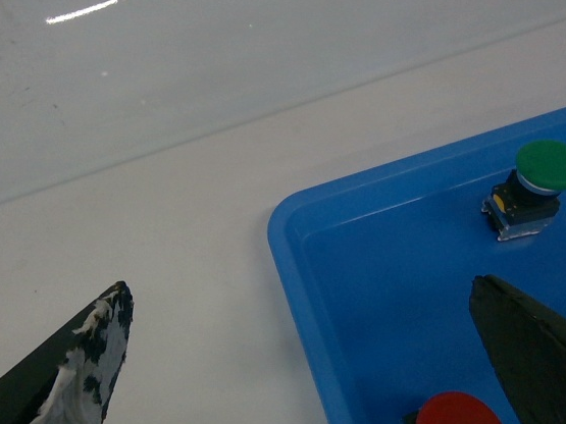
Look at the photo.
Would you say the red button near <458, 417> is left or right of the gripper? -> right
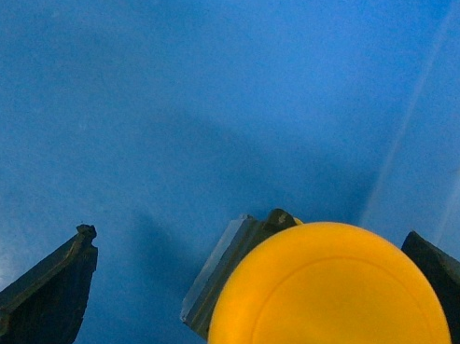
Would you say the yellow cap near <329, 301> is left or right of the gripper? -> right
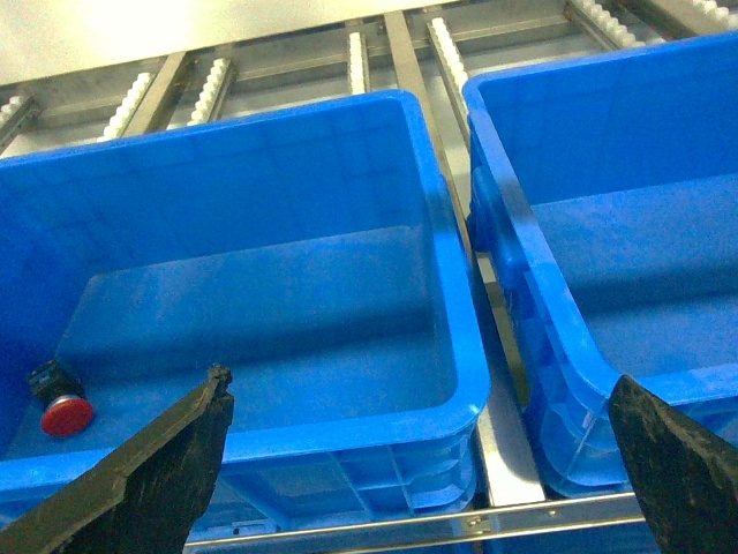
Would you say the metal rail near <507, 463> is left or right of the gripper? -> right
